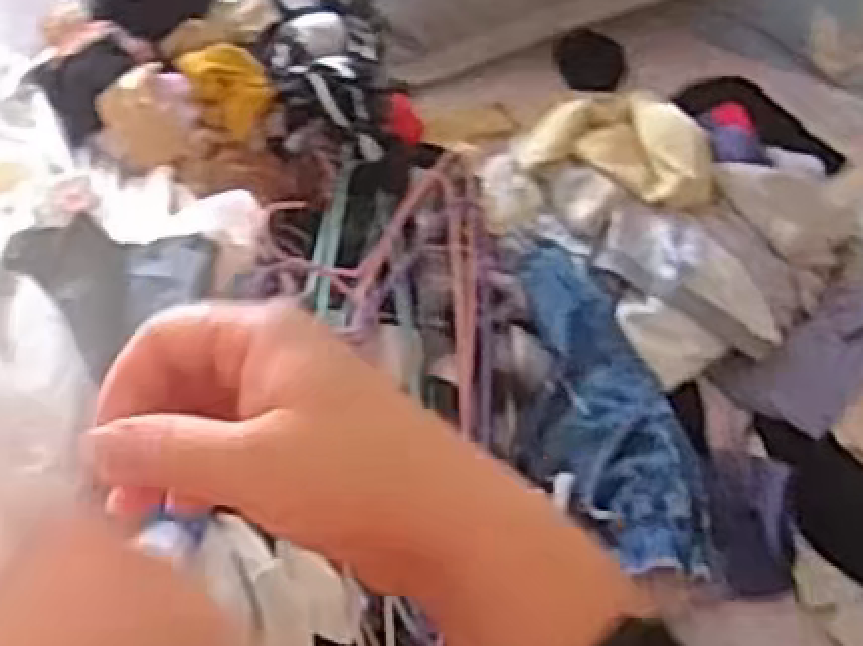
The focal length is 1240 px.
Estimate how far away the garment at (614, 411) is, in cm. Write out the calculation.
Opposite edges: (521, 249), (703, 581)
Real size ≈ 31.8 cm
Size in pixels = √((703 - 521)² + (581 - 249)²) = 379 px
Distance from the camera = focal length × real size / size in pixels = 1240 × 31.8 / 379 = 104.0 cm
